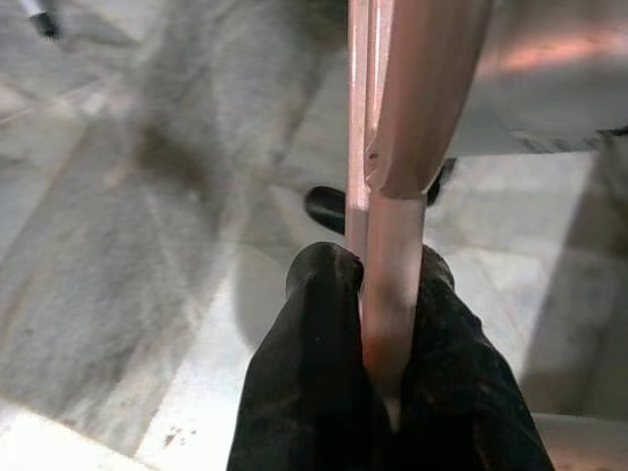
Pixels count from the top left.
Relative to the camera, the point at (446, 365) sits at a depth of 61 mm.
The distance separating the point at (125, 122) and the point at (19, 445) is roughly 493 mm.
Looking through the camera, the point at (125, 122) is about 759 mm away.
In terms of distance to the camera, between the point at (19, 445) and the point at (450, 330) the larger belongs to the point at (19, 445).
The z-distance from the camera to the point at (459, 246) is 796 mm.
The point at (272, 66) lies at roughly 831 mm from the camera.
